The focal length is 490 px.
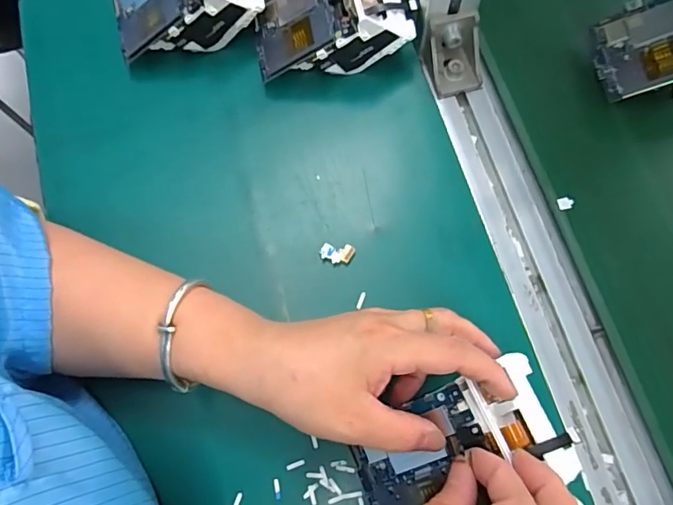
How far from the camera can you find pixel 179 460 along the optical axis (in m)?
0.31

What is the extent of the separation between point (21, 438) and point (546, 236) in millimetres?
326

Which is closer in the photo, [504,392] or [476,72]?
[504,392]

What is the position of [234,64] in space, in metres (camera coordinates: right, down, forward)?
(-0.081, -0.149, 0.392)

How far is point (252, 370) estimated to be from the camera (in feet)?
0.80

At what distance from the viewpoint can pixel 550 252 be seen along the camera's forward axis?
1.148 ft

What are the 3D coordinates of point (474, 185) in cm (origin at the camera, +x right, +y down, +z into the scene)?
(10.1, -4.9, 36.4)

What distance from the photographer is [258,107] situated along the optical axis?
0.39 m

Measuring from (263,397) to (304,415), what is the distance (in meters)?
0.02

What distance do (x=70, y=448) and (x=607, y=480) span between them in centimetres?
29.5

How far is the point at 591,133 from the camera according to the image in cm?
38.7

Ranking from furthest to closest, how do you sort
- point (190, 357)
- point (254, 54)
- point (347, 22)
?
point (254, 54)
point (347, 22)
point (190, 357)

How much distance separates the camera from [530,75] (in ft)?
1.34

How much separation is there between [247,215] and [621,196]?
0.31 meters

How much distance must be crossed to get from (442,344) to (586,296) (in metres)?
0.15

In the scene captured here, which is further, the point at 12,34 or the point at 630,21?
the point at 12,34

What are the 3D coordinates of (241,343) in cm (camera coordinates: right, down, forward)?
(-4.8, 4.6, 25.1)

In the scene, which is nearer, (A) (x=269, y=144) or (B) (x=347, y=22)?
(B) (x=347, y=22)

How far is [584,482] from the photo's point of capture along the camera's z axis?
300mm

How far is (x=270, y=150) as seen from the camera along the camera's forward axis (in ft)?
1.36

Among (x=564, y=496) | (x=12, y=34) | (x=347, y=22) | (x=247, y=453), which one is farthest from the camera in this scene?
(x=12, y=34)

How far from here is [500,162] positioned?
1.226 ft

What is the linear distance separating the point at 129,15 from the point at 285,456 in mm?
347
